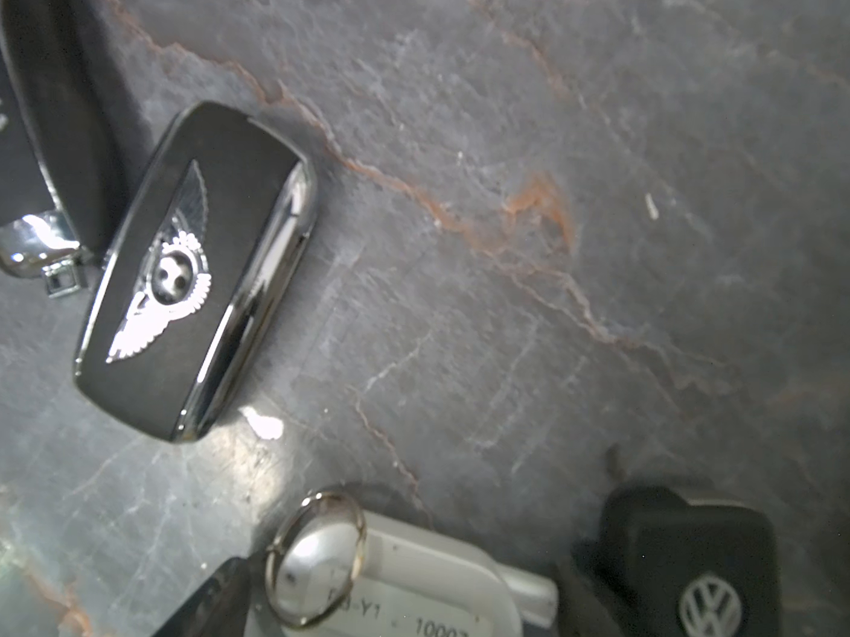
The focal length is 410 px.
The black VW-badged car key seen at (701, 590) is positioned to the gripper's right.
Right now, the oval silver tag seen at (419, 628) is 1.3 centimetres from the gripper tips.
